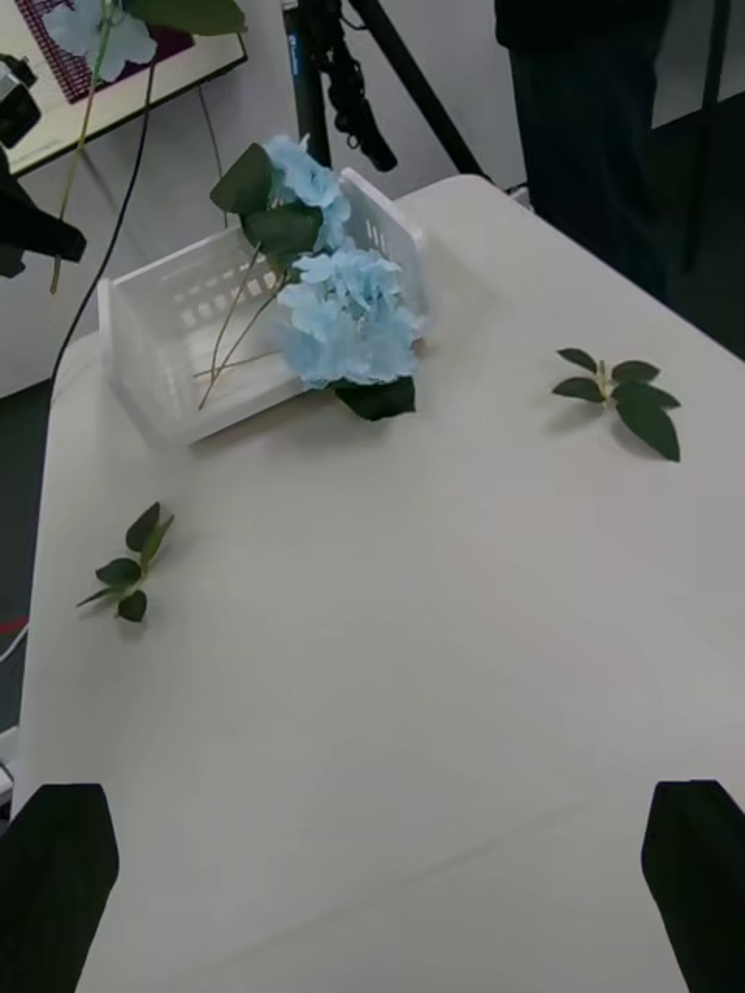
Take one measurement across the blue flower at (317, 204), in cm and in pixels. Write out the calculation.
Real size: about 13.9 cm
Endpoints: (270, 142), (345, 240)
Size in the image = sqrt((345 - 270)^2 + (240 - 142)^2) = 123 px
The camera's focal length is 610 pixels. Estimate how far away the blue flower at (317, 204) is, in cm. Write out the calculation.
Depth = focal length * real size / size in the image = 610 * 13.9 / 123 = 68.9 cm
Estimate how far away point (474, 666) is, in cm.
44.6
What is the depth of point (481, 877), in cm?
36.1
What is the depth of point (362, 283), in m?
0.610
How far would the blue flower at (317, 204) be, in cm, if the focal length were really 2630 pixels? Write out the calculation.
Depth = focal length * real size / size in the image = 2630 * 13.9 / 123 = 297.2 cm
